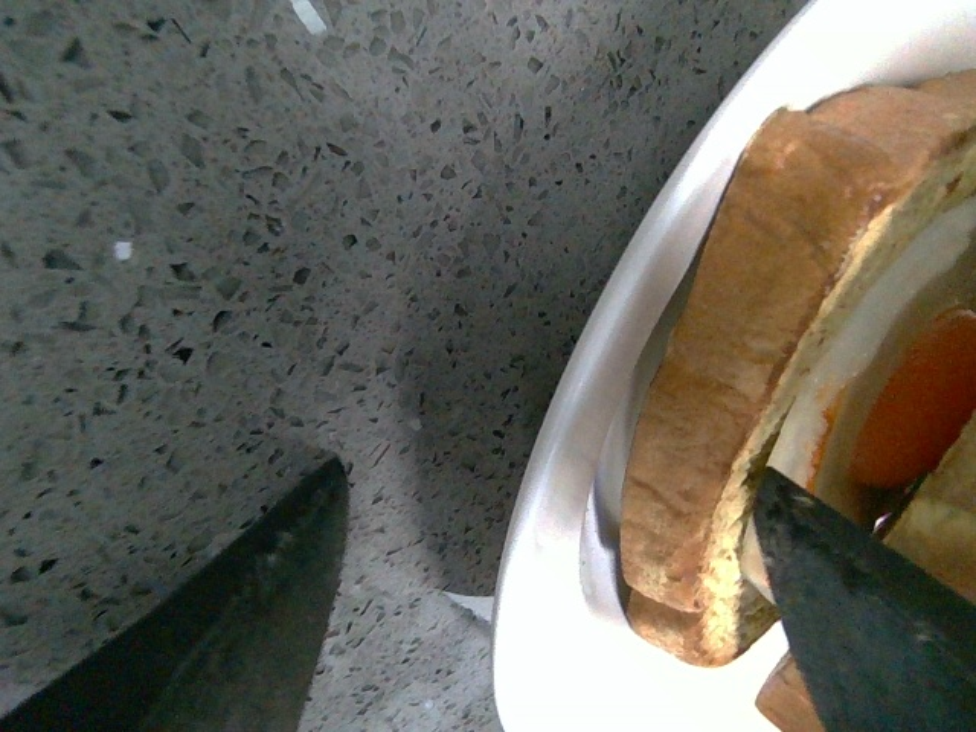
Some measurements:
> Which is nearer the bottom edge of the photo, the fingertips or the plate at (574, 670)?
the plate at (574, 670)
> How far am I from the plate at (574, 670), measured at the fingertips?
approx. 4.3 cm
